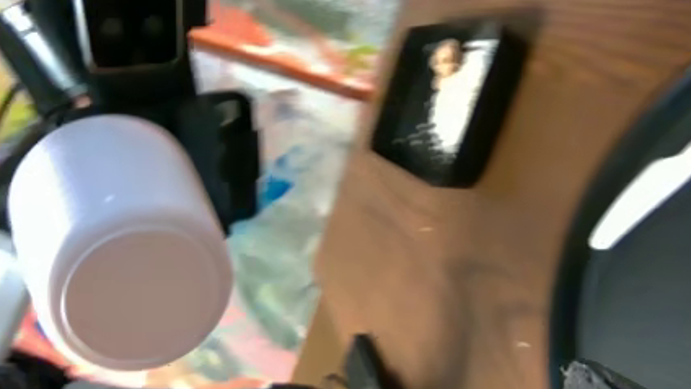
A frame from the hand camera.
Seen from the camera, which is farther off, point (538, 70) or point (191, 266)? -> Probably point (538, 70).
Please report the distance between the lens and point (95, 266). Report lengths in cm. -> Around 13.9 centimeters.
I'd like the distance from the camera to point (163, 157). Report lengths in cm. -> Looks like 18.3 centimeters.
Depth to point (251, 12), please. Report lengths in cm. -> About 93.4 centimeters.
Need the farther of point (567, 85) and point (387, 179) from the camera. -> That would be point (387, 179).
